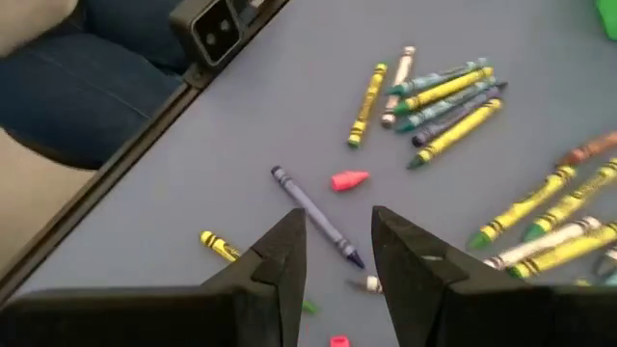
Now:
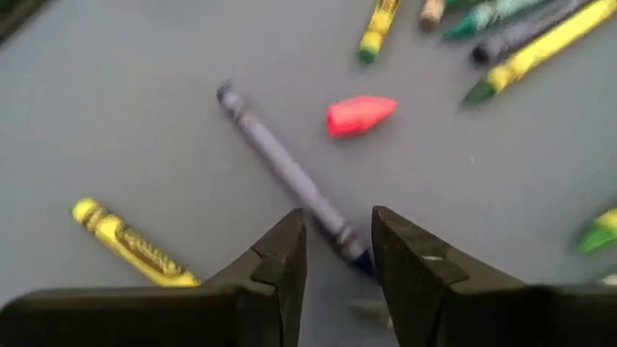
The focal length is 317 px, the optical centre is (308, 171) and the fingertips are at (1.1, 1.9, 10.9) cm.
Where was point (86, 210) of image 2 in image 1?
[207, 236]
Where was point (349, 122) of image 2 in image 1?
[344, 183]
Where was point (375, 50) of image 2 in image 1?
[357, 142]
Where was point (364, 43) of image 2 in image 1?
[351, 139]
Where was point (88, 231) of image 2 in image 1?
[208, 247]
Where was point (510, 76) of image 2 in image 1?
[433, 152]
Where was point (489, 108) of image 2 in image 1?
[422, 170]
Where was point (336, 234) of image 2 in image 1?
[338, 241]
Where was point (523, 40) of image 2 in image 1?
[438, 132]
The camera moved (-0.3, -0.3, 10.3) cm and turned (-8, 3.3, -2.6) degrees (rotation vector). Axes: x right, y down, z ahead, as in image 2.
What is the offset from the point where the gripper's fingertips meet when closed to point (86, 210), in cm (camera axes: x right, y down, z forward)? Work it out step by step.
Match in image 1: (207, 236)
Lens distortion: small
Corrected for the turn = (207, 236) rotated by (8, -3.3, 2.6) degrees = (187, 187)
Shift in x = 187 - 86 = 101 px
Pixels from centre = 187 - 308 = -121 px
Depth = (focal length * move right - pixels from centre * move ahead) / shift = (317 * (-0.3) - (-121) * 10.3) / 101 = (-95.1 - (-1246.3)) / 101 = 1151.2 / 101 = 11.4 cm
Right of the camera = (x - centre x) * depth / focal length = (86 - 308) * 11.4 / 317 = -8.0 cm
Down from the camera = (y - centre y) * depth / focal length = (210 - 171) * 11.4 / 317 = 1.4 cm
From the fingertips = (right, down, depth) - fingertips = (-8.0, 1.4, 11.4) - (1.1, 1.9, 10.9) = (-9.1, -0.5, 0.5) cm
Between the fingers? no
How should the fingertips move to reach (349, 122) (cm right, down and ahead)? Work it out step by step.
Match in image 1: (344, 183)
Lens distortion: small
Corrected for the turn = (344, 183) rotated by (8, -3.3, 2.6) degrees = (326, 140)
Shift in x = 326 - 349 = -23 px
Pixels from centre = 326 - 308 = 18 px
Depth = (focal length * move right - pixels from centre * move ahead) / shift = (317 * (-0.3) - 18 * 10.3) / (-23) = (-95.1 - 185.4) / (-23) = -280.5 / (-23) = 12.2 cm
Right of the camera = (x - centre x) * depth / focal length = (349 - 308) * 12.2 / 317 = 1.6 cm
Down from the camera = (y - centre y) * depth / focal length = (122 - 171) * 12.2 / 317 = -1.9 cm
From the fingertips = (right, down, depth) - fingertips = (1.6, -1.9, 12.2) - (1.1, 1.9, 10.9) = (0.5, -3.8, 1.3) cm
Between the fingers? no
